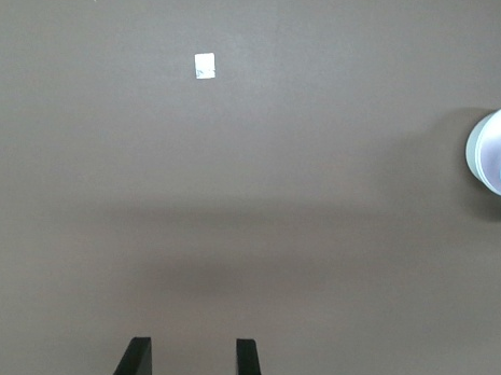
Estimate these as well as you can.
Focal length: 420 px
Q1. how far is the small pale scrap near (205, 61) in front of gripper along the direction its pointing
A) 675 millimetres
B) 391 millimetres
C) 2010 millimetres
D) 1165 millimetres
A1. B

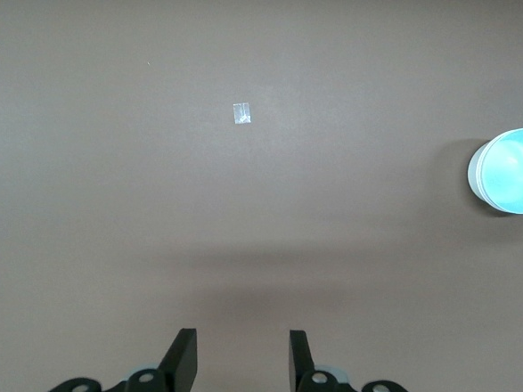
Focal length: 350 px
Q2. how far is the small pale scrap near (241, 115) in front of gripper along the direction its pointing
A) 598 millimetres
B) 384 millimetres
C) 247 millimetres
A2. B

